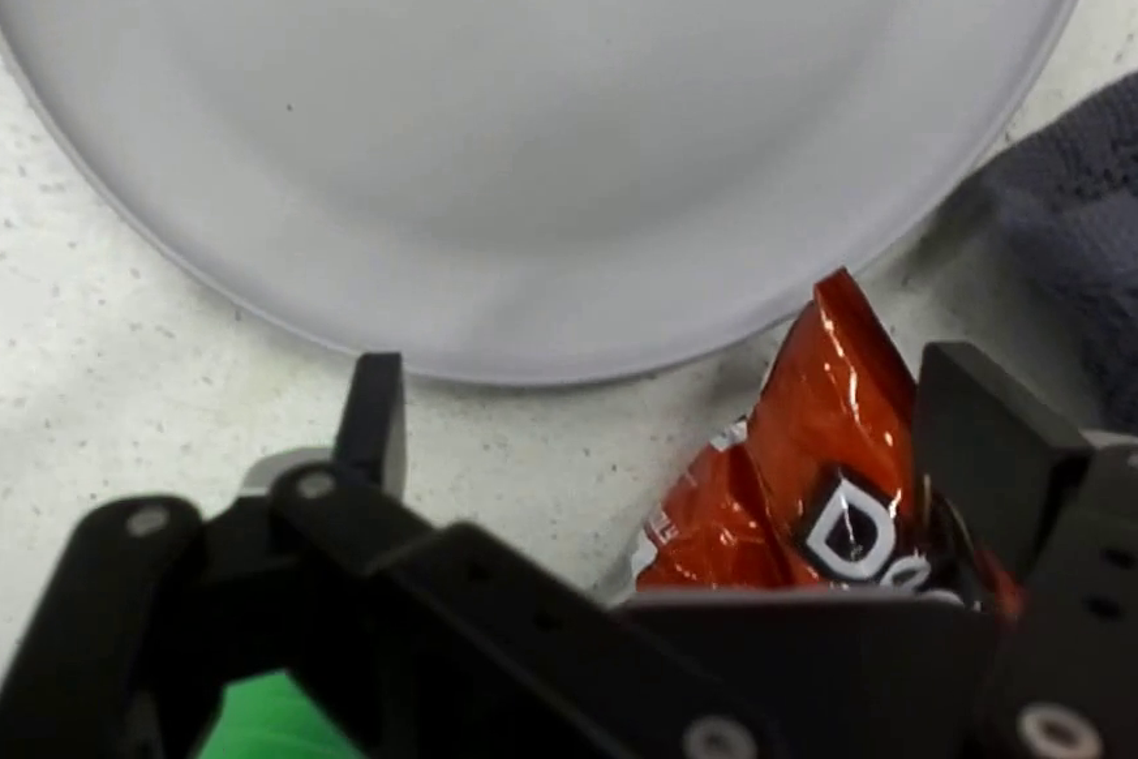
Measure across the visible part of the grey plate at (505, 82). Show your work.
Physical size ≈ 24.0 cm
Edge pixels: (37, 101), (1016, 101)
Size in pixels = 1016 − 37 = 979 px
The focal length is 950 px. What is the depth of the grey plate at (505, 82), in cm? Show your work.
Distance = focal length × physical size ÷ size in pixels = 950 × 24.0 ÷ 979 = 23.3 cm
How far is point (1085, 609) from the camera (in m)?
0.082
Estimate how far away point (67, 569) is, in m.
0.098
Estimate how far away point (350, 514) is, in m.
0.106
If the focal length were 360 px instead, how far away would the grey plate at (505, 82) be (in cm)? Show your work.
Distance = focal length × physical size ÷ size in pixels = 360 × 24.0 ÷ 979 = 8.8 cm
